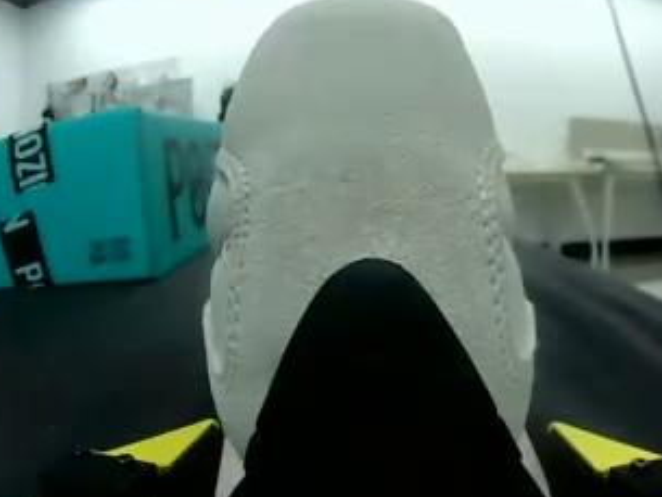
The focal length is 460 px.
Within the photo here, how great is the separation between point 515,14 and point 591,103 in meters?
0.896

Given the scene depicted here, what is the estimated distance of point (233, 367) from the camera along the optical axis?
0.098 meters

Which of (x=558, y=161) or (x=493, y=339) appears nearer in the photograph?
(x=493, y=339)

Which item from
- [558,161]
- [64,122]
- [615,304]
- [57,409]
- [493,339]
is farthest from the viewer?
[558,161]

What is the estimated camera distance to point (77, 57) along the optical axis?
2.964 metres

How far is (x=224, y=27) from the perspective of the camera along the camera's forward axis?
9.631 feet

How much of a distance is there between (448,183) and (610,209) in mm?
3359

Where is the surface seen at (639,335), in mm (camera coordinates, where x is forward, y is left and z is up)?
(191, -154, -44)

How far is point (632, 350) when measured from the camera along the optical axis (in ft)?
0.577

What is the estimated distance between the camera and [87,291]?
1.233ft

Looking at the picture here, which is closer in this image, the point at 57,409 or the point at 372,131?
the point at 372,131

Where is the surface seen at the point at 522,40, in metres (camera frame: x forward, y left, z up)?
(2.917, -1.361, 1.556)

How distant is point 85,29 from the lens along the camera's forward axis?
9.610 feet

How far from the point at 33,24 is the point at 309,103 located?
420.6 centimetres

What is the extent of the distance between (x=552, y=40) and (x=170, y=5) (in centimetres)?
285.3

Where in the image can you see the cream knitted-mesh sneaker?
[365, 174]

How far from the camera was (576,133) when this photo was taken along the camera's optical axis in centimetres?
298.1

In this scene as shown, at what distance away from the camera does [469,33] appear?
2.922 meters
